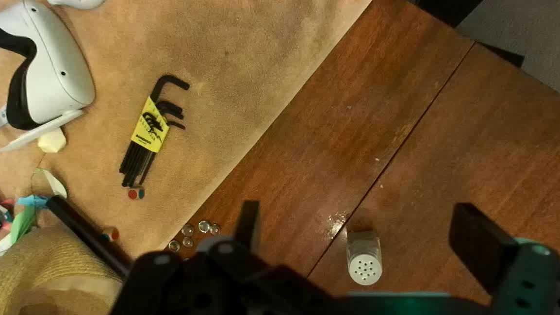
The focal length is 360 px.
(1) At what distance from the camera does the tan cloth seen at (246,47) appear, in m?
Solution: The tan cloth seen at (246,47) sits about 0.530 metres away.
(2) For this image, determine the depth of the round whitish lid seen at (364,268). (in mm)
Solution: Close to 440 millimetres.
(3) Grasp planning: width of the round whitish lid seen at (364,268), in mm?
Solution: roughly 40 millimetres
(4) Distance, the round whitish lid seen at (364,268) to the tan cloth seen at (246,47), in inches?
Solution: They're about 14.0 inches apart.
